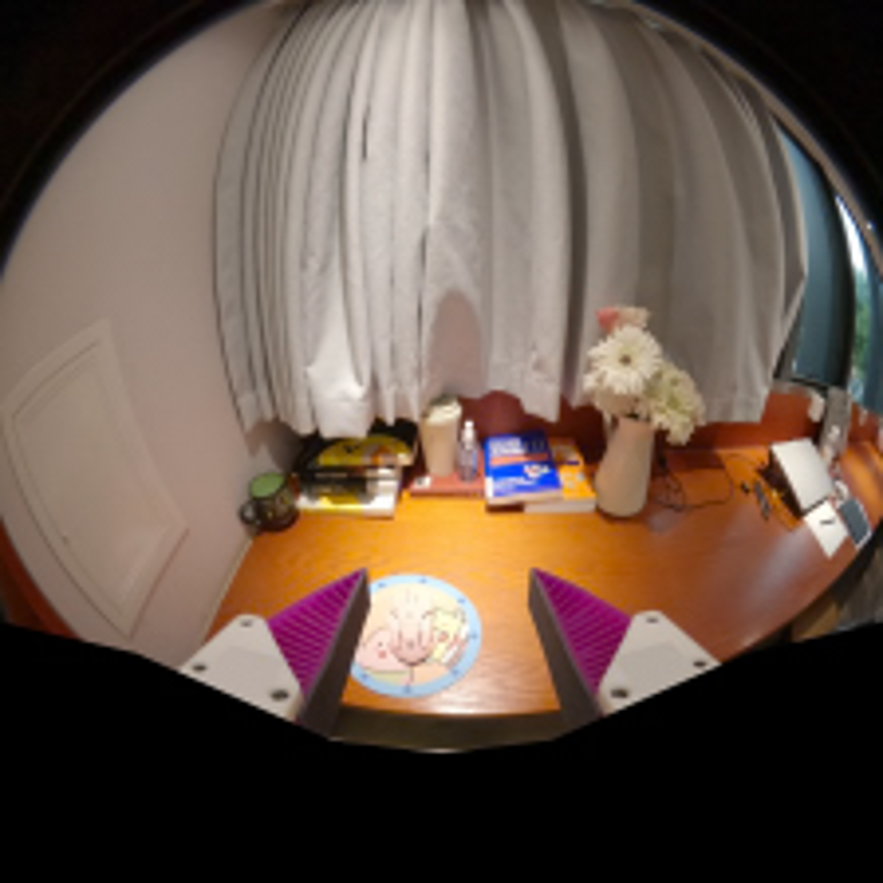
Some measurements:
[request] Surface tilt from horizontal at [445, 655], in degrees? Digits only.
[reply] 2
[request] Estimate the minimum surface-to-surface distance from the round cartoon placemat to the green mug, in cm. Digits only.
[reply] 23.5
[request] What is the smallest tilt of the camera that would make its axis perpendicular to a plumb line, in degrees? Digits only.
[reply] 33
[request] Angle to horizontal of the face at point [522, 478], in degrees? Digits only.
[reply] 6
